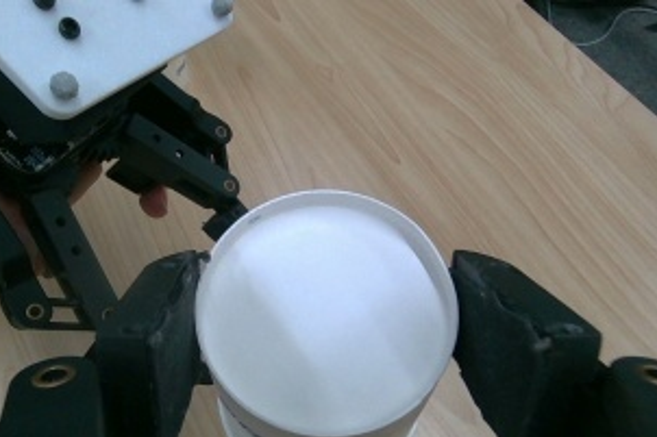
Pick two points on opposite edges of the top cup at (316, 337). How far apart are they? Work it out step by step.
Physical span ≈ 4.7 cm
Edge pixels: (200, 279), (429, 394)
Span in pixels = √((429 - 200)² + (394 - 279)²) = 256 px
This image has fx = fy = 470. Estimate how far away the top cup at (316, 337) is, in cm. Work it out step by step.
Distance from the camera = focal length · physical span / span in pixels = 470 · 4.7 / 256 = 8.6 cm
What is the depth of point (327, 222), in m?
0.102
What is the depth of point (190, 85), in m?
0.372
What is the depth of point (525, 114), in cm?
34.7
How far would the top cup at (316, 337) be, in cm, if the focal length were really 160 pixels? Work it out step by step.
Distance from the camera = focal length · physical span / span in pixels = 160 · 4.7 / 256 = 2.9 cm
